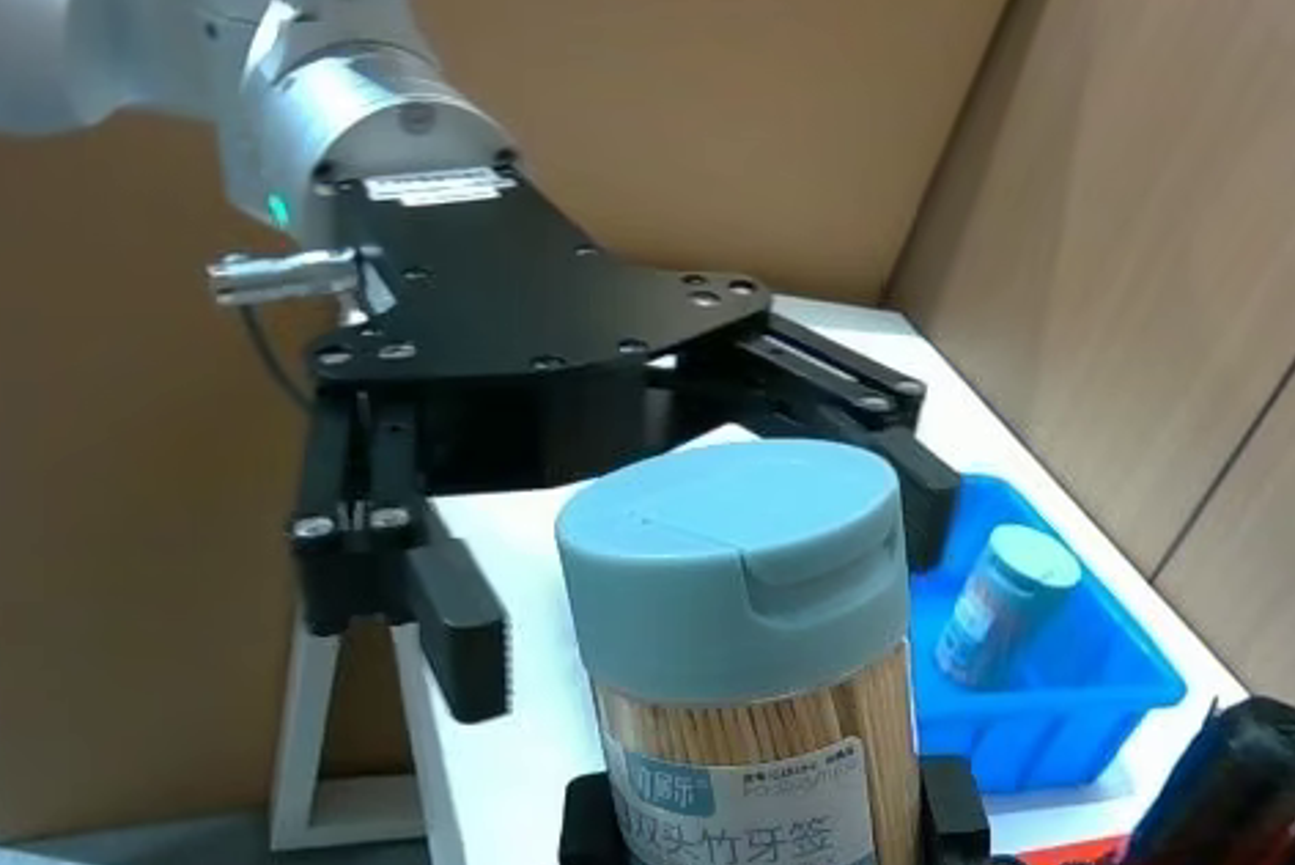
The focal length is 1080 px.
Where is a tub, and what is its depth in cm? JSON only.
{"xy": [739, 745], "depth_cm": 12.7}
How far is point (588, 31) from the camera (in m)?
0.769
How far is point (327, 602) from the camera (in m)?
0.159
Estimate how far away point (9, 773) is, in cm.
92.3
